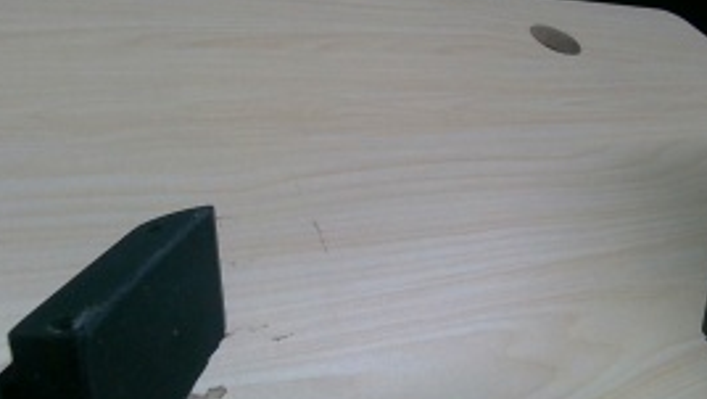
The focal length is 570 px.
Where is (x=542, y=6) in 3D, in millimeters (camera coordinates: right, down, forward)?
(185, -189, 542)

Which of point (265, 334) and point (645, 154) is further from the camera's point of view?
point (645, 154)

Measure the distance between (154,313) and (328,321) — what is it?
0.163 metres

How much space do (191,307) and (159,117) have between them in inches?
9.21

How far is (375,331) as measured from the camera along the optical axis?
0.236m

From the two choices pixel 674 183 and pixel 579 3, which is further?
pixel 579 3

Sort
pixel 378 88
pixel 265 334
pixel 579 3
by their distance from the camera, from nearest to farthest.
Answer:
pixel 265 334 → pixel 378 88 → pixel 579 3

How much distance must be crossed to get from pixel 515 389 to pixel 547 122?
0.218 m

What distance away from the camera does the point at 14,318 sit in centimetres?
21.0

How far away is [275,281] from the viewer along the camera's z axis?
244 mm

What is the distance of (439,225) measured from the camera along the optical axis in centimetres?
29.0

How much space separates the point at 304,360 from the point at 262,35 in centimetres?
23.4

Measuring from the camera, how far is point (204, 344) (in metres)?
0.091

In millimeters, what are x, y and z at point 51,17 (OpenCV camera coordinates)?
(-169, -103, 341)

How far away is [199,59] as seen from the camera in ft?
1.133

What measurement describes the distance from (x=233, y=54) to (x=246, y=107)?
5.2 centimetres

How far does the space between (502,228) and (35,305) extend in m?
0.210

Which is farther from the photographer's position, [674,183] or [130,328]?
[674,183]

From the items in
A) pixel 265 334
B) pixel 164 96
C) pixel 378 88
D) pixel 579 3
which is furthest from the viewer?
pixel 579 3

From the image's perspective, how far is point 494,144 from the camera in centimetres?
35.4

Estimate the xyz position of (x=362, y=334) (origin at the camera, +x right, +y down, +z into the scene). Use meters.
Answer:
(0.004, 0.055, 0.234)

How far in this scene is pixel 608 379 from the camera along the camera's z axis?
24.3 centimetres

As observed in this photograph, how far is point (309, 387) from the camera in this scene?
0.213 metres
